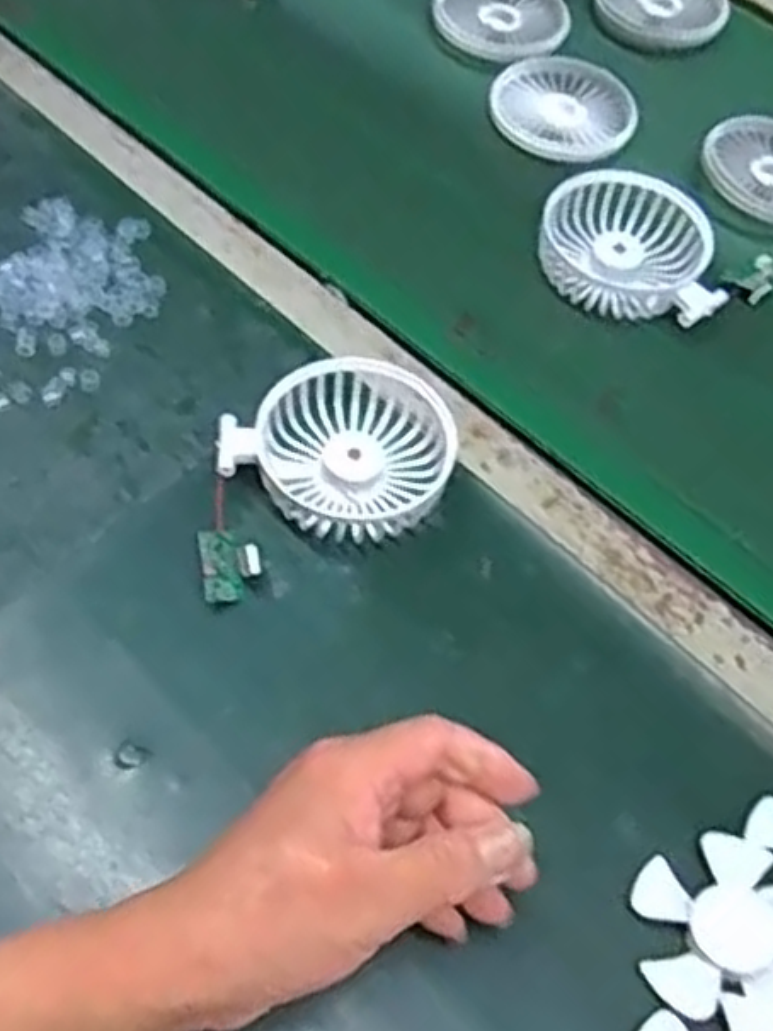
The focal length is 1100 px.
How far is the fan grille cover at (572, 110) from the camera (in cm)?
68.4
